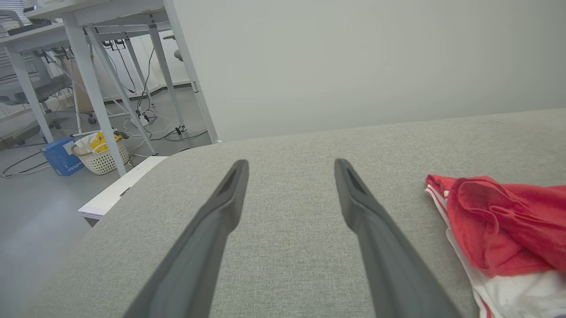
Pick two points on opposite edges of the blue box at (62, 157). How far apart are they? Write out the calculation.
Actual span ~ 22.9 cm
Opposite edges: (55, 141), (70, 175)
Span in pixels = sqrt((70 - 55)**2 + (175 - 141)**2) = 37 px
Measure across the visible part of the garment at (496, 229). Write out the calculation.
Actual span ~ 8.2 cm
Opposite edges: (496, 181), (496, 274)
Span in pixels = 274 - 181 = 93 px
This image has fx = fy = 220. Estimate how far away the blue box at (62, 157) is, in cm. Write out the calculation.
Distance = focal length * actual span / span in pixels = 220 * 22.9 / 37 = 136.2 cm
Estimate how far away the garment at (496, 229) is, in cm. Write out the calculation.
Distance = focal length * actual span / span in pixels = 220 * 8.2 / 93 = 19.4 cm
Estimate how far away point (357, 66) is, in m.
0.596
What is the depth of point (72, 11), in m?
0.734
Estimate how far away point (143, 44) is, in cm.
250.7
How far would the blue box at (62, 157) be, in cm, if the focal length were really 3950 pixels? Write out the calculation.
Distance = focal length * actual span / span in pixels = 3950 * 22.9 / 37 = 2444.7 cm
